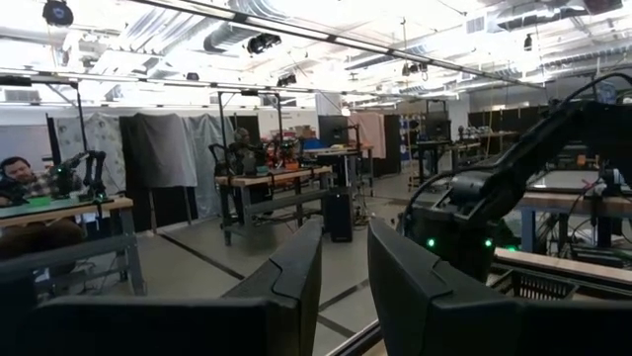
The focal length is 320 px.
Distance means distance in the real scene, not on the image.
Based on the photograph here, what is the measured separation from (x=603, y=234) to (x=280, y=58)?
5.04 metres

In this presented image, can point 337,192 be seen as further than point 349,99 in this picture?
No

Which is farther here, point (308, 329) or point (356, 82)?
point (356, 82)

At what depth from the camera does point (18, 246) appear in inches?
98.68

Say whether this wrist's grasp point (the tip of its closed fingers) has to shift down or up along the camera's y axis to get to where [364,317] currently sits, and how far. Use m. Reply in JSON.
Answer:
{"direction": "down", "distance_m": 0.945}

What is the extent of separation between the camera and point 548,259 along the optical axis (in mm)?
781

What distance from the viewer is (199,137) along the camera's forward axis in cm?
549.8

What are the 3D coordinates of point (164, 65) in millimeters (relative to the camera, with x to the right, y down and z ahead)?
(-2495, -1864, 5152)

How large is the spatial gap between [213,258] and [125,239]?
1.13m

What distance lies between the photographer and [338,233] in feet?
13.08

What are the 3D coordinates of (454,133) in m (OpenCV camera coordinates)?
(2.359, -0.805, 5.496)

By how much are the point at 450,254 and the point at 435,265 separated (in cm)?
35.3

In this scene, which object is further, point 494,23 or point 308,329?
point 494,23

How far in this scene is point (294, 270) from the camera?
6.8 cm

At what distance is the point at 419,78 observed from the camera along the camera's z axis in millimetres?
5602

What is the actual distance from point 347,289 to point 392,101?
392.8cm

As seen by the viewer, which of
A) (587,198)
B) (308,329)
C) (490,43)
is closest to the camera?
(308,329)

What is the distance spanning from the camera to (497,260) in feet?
2.63

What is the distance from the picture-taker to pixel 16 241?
8.244 feet

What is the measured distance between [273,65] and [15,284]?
4.55m

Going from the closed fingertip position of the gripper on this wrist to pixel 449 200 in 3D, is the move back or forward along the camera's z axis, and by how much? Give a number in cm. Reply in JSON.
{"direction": "forward", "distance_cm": 32.9}

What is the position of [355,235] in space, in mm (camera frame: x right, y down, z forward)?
(488, 708, 4118)

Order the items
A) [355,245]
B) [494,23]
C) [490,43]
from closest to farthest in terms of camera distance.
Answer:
1. [355,245]
2. [494,23]
3. [490,43]

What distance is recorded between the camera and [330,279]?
2.92m

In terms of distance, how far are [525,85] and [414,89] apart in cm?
175.0

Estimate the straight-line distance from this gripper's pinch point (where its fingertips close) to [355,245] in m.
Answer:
3.73

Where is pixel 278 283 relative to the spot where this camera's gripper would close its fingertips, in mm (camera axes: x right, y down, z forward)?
(-18, 1, -47)
